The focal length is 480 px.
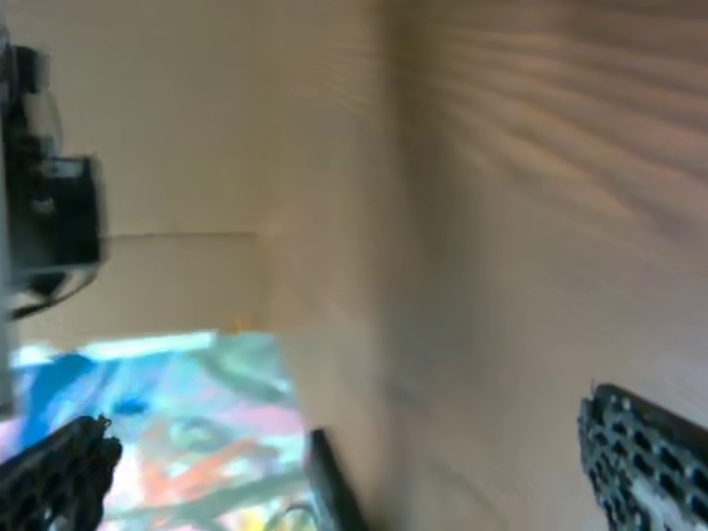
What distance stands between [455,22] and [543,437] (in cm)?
22.9

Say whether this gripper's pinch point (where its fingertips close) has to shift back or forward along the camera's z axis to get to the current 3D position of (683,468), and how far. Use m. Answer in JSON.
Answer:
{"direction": "back", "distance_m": 0.026}

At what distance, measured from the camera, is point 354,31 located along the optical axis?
16.27 inches

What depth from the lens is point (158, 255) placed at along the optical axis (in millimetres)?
811

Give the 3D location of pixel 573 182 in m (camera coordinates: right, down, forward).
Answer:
(0.093, -0.036, 0.208)

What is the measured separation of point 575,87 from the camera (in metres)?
0.203

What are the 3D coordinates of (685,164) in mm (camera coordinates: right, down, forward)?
(110, -34, 164)

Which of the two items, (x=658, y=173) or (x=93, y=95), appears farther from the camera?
(x=93, y=95)

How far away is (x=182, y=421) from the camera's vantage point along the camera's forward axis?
0.969 m

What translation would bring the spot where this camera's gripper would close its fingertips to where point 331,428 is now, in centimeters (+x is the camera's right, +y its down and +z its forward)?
(-2.2, 15.9, 47.3)

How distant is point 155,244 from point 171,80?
269 mm

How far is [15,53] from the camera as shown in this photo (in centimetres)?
23.4

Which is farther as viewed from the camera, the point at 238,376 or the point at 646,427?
the point at 238,376

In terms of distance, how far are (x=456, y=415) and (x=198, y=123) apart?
624 millimetres

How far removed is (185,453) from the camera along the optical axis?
1003 millimetres

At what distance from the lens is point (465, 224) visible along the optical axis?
0.285m

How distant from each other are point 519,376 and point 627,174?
0.375ft

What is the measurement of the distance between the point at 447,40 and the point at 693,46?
152 mm

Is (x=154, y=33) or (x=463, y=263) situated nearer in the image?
(x=463, y=263)

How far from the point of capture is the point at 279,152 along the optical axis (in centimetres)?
70.6

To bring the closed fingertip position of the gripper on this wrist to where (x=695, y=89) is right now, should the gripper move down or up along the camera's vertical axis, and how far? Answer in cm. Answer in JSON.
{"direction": "up", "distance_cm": 9.1}

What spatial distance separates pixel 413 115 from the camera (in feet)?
1.086

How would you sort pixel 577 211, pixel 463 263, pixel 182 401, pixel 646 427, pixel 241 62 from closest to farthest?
pixel 646 427, pixel 577 211, pixel 463 263, pixel 241 62, pixel 182 401

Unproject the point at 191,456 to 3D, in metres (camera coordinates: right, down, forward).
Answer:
(-0.351, 0.411, 1.012)

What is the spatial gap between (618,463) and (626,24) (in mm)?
165

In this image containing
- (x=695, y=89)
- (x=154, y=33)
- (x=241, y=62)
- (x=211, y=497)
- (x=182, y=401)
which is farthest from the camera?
(x=211, y=497)

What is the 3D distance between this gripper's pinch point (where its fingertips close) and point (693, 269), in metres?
0.141
